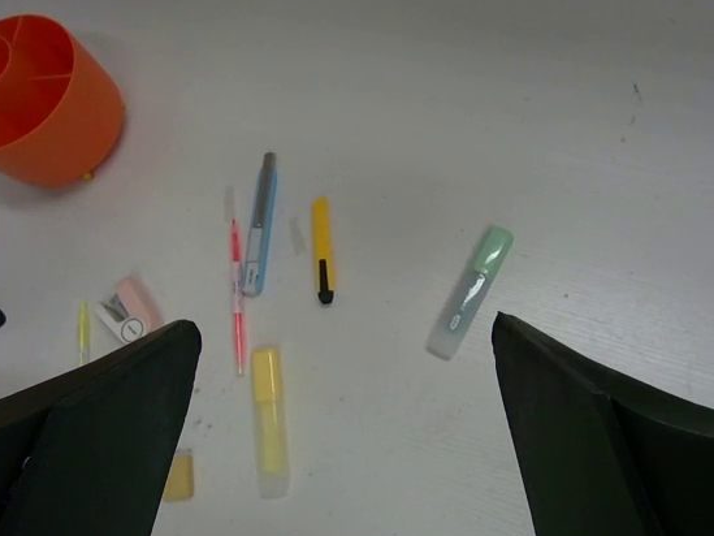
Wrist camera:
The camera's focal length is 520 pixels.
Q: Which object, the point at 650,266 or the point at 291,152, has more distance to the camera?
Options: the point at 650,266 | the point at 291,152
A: the point at 291,152
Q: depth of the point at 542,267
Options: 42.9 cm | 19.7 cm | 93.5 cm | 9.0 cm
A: 42.9 cm
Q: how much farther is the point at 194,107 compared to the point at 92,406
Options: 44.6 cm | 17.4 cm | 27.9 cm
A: 44.6 cm
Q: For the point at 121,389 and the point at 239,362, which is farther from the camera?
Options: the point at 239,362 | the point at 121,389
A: the point at 239,362
